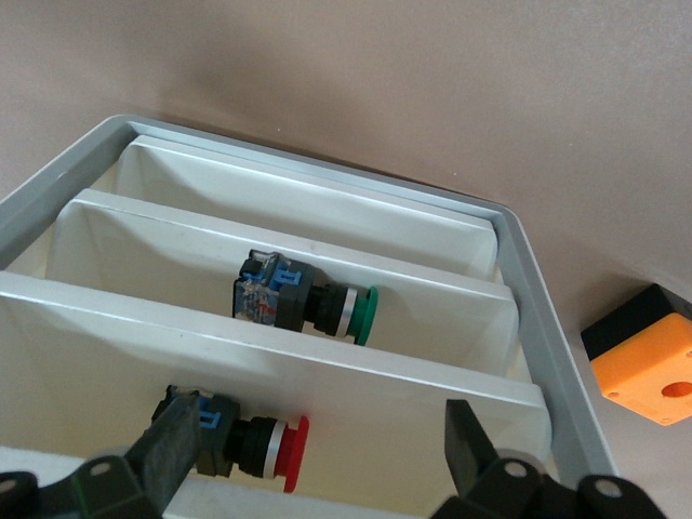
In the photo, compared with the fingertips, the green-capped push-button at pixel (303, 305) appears higher.
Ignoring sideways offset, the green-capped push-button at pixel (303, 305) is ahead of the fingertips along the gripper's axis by 65 millimetres.
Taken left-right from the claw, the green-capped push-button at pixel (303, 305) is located 15 millimetres to the left.
